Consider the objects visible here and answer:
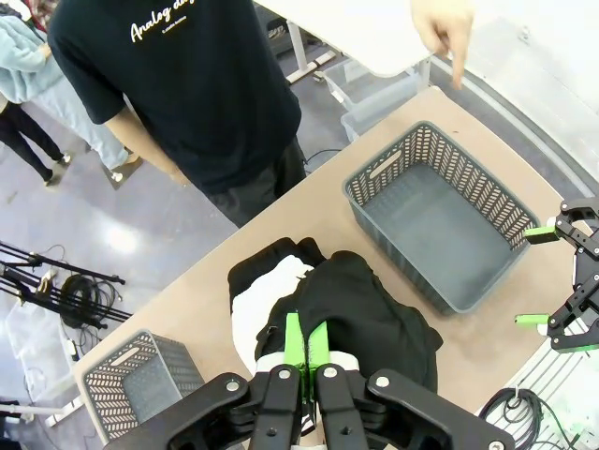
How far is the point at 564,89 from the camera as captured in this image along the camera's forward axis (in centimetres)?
119.7

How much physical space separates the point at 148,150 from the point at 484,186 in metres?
0.714

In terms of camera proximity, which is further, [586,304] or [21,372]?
[21,372]

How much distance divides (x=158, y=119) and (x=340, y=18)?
2.351 ft

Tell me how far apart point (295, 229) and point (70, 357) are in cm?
171.8

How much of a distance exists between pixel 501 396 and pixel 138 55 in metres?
0.993

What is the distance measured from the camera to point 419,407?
0.079 meters

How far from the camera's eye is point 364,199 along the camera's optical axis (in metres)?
0.664

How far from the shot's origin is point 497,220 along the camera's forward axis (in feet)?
1.900

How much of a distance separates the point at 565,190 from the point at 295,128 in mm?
1579

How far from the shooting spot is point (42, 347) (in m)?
1.676

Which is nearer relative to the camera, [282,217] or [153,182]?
[282,217]

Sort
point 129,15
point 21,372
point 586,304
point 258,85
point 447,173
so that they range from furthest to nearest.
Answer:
point 21,372 → point 258,85 → point 447,173 → point 129,15 → point 586,304

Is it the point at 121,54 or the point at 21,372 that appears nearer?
the point at 121,54

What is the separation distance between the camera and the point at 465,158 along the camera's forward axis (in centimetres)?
55.5

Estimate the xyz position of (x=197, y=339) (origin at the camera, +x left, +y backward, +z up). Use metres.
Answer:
(0.209, -0.657, -0.236)

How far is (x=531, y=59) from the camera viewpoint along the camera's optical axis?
4.190ft

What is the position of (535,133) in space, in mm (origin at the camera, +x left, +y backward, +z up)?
(-1365, -1554, 532)

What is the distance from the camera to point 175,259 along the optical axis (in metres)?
1.760

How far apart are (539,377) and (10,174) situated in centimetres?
422.0

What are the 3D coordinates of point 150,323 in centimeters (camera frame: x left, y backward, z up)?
(33.5, -69.5, -22.0)

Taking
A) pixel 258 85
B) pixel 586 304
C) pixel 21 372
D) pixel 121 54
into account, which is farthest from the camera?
pixel 21 372

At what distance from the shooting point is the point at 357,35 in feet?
3.000
